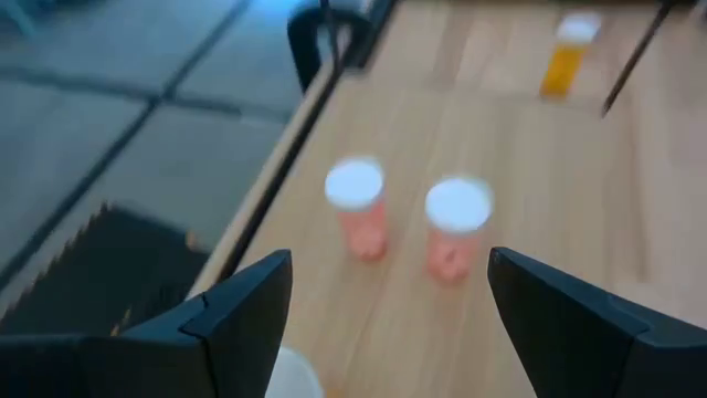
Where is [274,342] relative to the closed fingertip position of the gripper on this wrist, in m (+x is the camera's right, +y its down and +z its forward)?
(-0.031, 0.016, -0.020)

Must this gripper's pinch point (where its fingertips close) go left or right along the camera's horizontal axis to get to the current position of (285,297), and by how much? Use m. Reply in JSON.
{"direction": "left", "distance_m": 0.030}

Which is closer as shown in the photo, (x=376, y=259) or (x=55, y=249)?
(x=376, y=259)

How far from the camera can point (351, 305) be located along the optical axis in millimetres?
191

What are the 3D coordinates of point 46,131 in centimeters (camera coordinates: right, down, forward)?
(-154.7, -35.6, 176.3)

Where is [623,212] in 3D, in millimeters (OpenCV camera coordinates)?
(189, 7, 251)

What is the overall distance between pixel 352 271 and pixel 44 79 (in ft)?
8.758

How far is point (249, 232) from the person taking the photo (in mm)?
253

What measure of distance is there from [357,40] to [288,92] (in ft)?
4.591

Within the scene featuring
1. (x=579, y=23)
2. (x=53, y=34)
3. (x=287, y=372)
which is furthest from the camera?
(x=53, y=34)

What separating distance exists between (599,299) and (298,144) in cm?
24.9

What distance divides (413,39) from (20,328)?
150.6 cm

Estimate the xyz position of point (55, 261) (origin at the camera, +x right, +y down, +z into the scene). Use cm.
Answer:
(-109.7, 21.5, 128.8)

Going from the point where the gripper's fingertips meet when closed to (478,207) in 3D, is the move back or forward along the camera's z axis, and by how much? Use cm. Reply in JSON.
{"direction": "forward", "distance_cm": 3.6}

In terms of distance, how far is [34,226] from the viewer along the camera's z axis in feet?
4.680

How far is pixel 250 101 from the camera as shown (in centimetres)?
169.2

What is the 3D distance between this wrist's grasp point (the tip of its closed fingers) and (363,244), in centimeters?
8.2

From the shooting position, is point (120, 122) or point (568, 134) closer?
point (568, 134)

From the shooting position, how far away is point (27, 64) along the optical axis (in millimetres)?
2144

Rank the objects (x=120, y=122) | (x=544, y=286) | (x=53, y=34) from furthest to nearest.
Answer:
(x=53, y=34) > (x=120, y=122) > (x=544, y=286)

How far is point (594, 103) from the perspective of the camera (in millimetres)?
310

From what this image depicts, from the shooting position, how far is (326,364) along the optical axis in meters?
0.176

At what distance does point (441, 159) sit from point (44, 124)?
2292 millimetres

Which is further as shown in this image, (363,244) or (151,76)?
(151,76)

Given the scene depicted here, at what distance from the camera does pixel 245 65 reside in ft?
6.081

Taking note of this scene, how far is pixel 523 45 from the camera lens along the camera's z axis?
364mm
